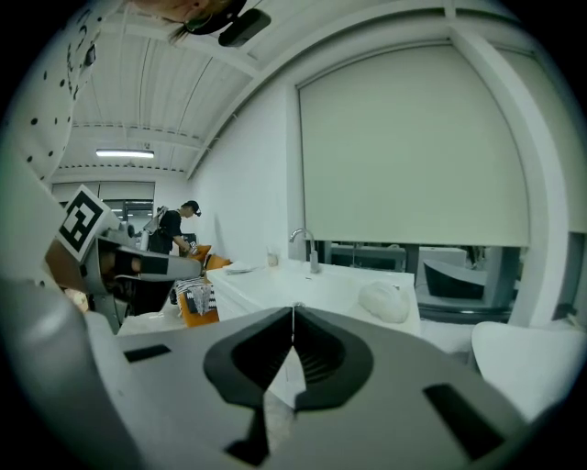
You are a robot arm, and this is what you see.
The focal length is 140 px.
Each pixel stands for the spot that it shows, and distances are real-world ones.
Q: Measure the point at x=247, y=141 to the point at x=196, y=151, straight line.
A: 2.26 m
Q: Which is closer to where the photo was taken from, the point at x=247, y=141 or the point at x=186, y=302?
A: The point at x=186, y=302
Q: What's the difference between how far the point at x=196, y=151 is and how far the point at x=224, y=120 is from the camera?
A: 0.92 m
Q: is the camera less than 0.4 m away from the point at x=326, y=175
Answer yes or no.
A: No
Q: depth from camera for the point at x=230, y=177
A: 1.59 m
Q: What's the depth of the point at x=394, y=310 in this frame?
A: 0.31 m
Q: From the point at x=326, y=175, how far is the point at x=394, y=310?
A: 0.93 m
Q: How much distance lies between the point at x=230, y=177 and the point at x=224, y=120, point to point?
A: 1.01 m
